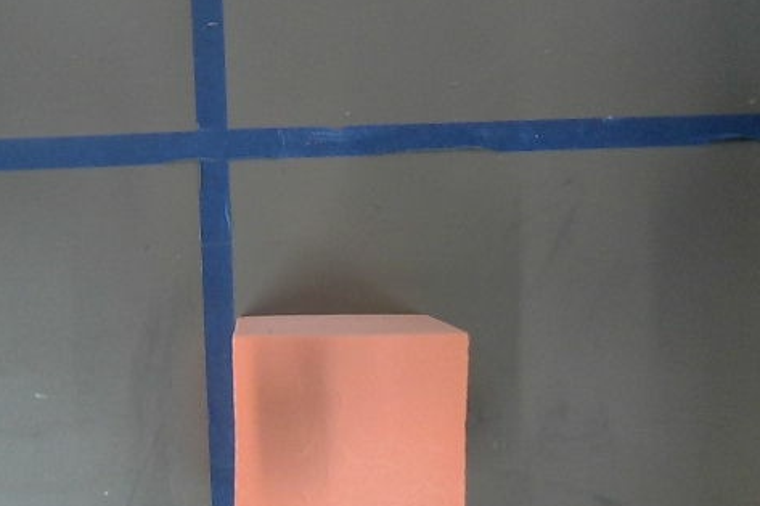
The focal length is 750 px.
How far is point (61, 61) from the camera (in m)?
0.235
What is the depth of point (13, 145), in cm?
23.7
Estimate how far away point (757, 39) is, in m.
0.239
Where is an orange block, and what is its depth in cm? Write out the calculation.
Location: (349, 400)
Endpoints: (236, 440), (465, 440)
Size in pixels = 465 - 236 = 229 px
Real size ≈ 5.8 cm
Depth = focal length · real size / size in pixels = 750 · 5.8 / 229 = 19.0 cm
